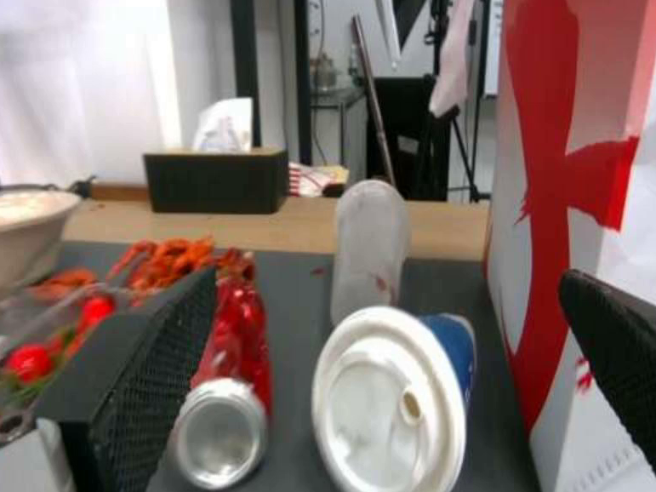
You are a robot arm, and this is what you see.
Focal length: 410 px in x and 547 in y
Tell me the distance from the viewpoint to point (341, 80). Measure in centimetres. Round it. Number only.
205
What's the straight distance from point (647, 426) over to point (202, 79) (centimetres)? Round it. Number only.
90
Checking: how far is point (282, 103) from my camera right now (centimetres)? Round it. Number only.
114
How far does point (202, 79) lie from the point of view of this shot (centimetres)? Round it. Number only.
87
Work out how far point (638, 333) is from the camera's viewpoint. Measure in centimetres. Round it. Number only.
8
